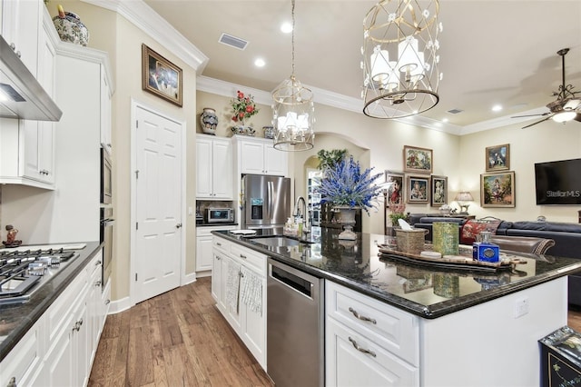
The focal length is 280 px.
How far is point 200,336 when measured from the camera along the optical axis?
2.59 meters

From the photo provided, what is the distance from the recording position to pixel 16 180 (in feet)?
5.61

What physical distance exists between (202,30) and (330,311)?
12.8 feet

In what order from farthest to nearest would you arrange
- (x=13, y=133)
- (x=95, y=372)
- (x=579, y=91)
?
(x=579, y=91)
(x=95, y=372)
(x=13, y=133)

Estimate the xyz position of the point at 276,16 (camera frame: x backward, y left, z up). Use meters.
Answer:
(-3.46, 0.17, 2.18)

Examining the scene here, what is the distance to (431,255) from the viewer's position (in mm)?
1447

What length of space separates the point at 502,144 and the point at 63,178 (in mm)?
9002

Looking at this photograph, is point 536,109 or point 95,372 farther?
point 536,109

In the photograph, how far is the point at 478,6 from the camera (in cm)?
324

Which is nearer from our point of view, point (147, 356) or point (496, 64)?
point (147, 356)

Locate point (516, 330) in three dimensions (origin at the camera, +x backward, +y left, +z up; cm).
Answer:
(-122, -98, -60)

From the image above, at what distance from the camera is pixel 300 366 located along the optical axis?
1532 mm

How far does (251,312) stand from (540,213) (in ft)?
25.0

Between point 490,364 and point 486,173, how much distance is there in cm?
803

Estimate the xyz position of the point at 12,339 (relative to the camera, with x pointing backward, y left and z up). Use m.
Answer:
(-0.77, 0.76, -0.40)

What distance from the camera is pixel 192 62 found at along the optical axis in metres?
4.36

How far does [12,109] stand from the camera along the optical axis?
160 centimetres

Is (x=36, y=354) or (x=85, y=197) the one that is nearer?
(x=36, y=354)

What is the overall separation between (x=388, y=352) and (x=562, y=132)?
806 centimetres

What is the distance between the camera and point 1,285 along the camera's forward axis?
3.57ft

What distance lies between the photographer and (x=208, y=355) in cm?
227

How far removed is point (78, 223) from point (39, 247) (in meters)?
0.31

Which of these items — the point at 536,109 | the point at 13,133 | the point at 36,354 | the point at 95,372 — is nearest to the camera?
the point at 36,354
